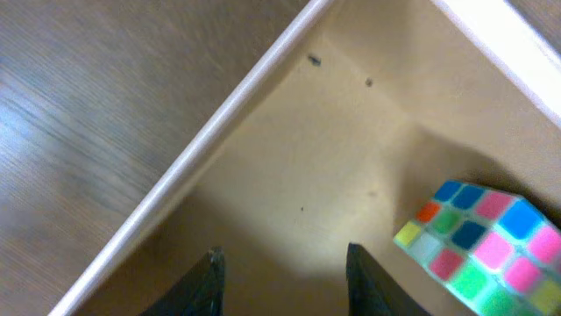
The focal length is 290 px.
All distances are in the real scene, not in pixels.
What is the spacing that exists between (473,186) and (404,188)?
4.0 centimetres

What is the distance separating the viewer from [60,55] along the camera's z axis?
0.175 metres

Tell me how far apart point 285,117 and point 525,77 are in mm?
118

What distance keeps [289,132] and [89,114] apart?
0.127 metres

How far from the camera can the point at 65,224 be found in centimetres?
18.3

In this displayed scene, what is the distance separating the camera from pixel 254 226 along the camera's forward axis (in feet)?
0.611

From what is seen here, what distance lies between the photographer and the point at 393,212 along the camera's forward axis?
19.3 cm

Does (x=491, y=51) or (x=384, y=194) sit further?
(x=384, y=194)

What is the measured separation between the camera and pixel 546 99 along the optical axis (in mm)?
96

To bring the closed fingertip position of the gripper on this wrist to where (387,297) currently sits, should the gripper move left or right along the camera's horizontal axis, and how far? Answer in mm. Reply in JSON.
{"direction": "right", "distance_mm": 24}

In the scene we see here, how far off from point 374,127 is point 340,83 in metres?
0.036

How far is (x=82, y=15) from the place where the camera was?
174 millimetres

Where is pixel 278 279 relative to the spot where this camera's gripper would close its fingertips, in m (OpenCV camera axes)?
(0.000, 0.047, 0.095)

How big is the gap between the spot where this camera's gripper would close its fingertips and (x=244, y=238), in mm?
96

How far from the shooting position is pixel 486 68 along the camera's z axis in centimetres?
10.2

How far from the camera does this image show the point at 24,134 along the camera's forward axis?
177 millimetres

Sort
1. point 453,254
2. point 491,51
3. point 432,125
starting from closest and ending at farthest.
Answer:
point 491,51 → point 453,254 → point 432,125

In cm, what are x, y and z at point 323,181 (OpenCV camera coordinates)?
(3.0, 1.6, 18.7)

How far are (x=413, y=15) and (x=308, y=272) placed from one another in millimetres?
159

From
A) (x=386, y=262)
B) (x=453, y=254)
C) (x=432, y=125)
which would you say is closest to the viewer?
(x=453, y=254)

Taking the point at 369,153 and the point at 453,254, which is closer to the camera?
the point at 453,254

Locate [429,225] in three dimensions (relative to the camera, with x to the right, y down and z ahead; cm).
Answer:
(9.2, 4.1, 17.2)

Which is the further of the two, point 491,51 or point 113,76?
point 113,76

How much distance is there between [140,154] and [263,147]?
79 mm

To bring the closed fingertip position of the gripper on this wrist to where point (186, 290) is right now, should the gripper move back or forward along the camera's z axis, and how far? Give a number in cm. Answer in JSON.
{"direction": "back", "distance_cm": 3.0}

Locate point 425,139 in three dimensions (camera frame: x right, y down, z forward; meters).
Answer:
(0.099, -0.012, 0.189)

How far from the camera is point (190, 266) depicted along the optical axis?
7.25 inches
